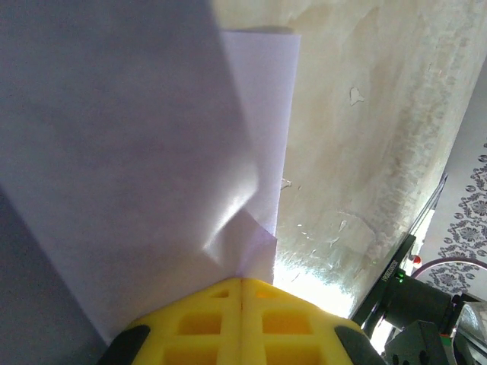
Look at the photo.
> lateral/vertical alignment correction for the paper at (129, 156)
0.8 inches to the left and 2.1 inches up
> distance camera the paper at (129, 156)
approximately 2.1 inches
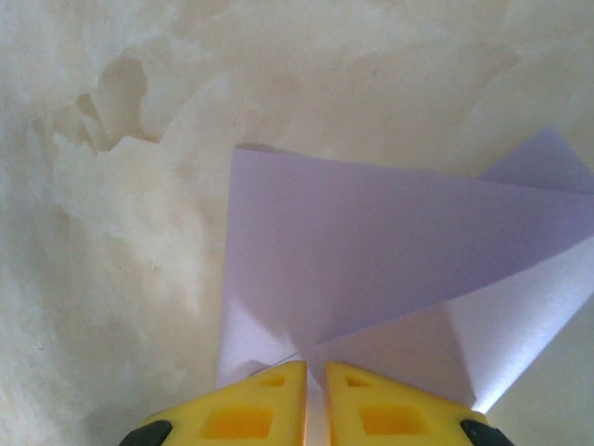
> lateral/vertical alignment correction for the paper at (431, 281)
0.9 inches to the right and 1.2 inches up
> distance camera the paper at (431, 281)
approximately 3.0 inches
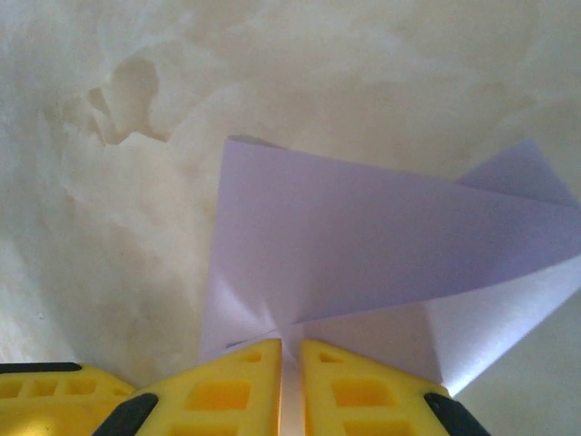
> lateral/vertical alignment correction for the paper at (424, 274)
1.0 inches to the right and 1.2 inches up
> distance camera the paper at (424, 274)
approximately 2.9 inches
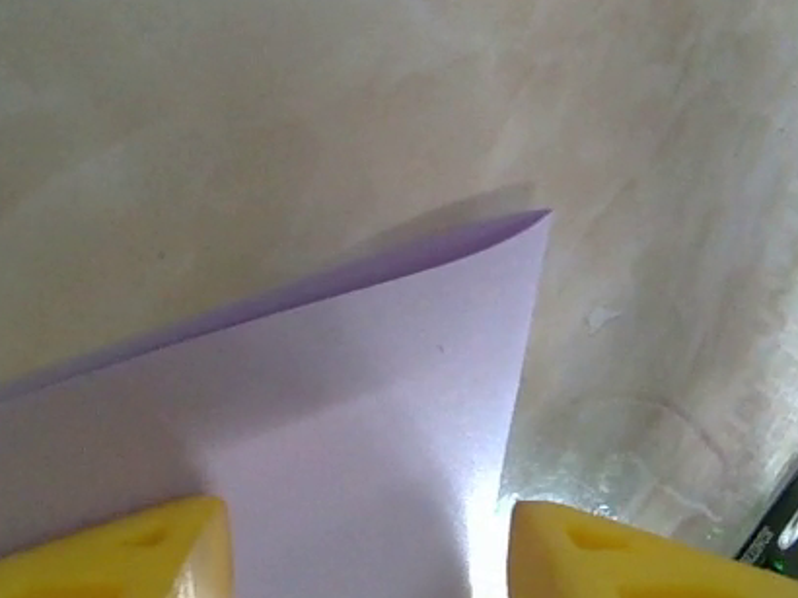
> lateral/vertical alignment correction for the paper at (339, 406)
0.2 inches to the left and 0.2 inches up
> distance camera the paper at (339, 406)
approximately 4.3 inches
